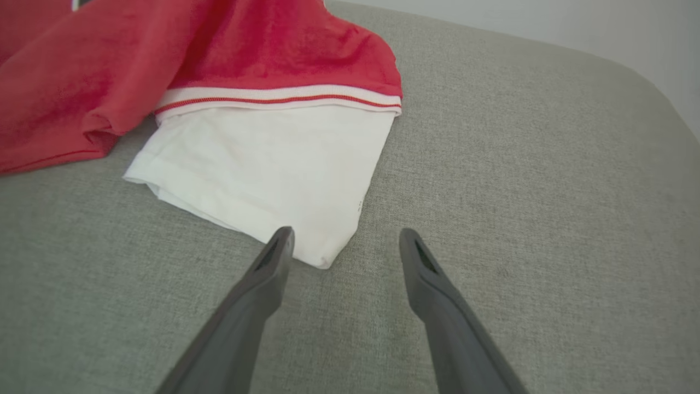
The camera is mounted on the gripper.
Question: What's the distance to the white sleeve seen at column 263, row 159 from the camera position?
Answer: 0.155 metres

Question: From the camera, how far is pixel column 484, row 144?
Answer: 0.188 metres

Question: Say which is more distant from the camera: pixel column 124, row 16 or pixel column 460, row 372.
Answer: pixel column 124, row 16

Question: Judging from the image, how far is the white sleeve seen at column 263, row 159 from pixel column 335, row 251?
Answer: 0.067 metres

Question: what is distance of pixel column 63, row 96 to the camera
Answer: 0.141 metres

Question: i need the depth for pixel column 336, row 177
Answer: 0.155 metres

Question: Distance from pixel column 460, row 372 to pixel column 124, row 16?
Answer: 0.218 metres

